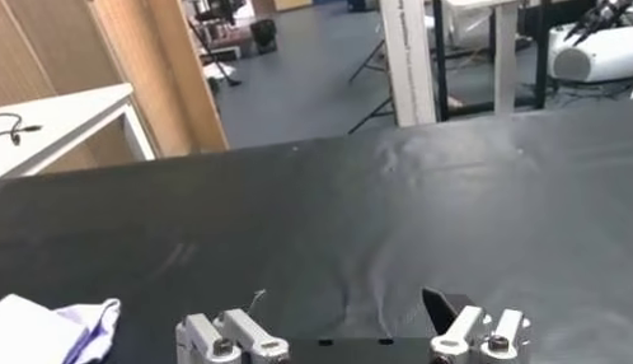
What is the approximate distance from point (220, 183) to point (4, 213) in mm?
348

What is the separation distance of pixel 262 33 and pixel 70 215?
477.5cm

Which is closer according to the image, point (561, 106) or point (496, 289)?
point (496, 289)

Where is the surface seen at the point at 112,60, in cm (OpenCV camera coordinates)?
(-92.0, -54.7, 192.7)

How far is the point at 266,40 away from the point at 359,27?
111.5cm

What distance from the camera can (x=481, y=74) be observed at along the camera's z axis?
2.890 m

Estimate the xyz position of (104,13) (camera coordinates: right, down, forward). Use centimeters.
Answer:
(-93.6, -74.4, 189.5)

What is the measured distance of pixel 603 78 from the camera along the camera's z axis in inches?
89.76

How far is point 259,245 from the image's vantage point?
416mm

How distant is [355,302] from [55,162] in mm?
2419

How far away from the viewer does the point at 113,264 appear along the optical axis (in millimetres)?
445

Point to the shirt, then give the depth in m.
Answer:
(14, 346), 0.313 m

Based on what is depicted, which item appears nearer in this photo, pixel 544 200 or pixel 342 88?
pixel 544 200

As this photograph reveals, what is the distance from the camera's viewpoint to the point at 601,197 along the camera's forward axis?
36.1 centimetres

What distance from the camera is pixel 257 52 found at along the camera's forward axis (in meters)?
5.083

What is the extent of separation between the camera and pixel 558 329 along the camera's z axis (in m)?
0.264

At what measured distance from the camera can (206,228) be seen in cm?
46.3

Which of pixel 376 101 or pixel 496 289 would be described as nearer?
pixel 496 289
